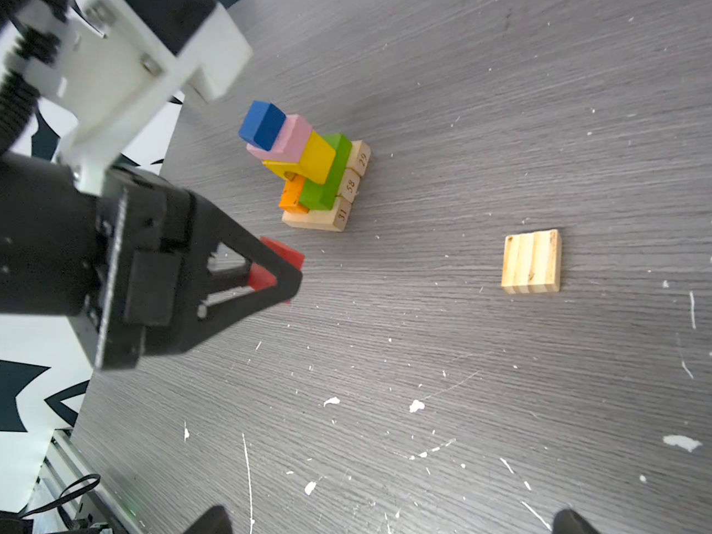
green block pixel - (323, 196)
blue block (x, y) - (260, 122)
